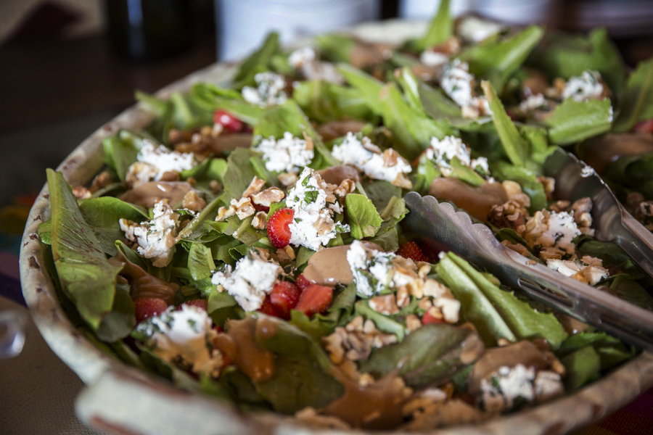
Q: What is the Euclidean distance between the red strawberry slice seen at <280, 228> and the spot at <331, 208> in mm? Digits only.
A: 29
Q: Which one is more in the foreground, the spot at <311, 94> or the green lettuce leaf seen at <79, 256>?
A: green lettuce leaf seen at <79, 256>
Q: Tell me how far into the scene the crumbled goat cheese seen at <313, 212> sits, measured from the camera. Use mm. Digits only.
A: 403
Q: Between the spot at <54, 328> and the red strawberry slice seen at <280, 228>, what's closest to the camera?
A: spot at <54, 328>
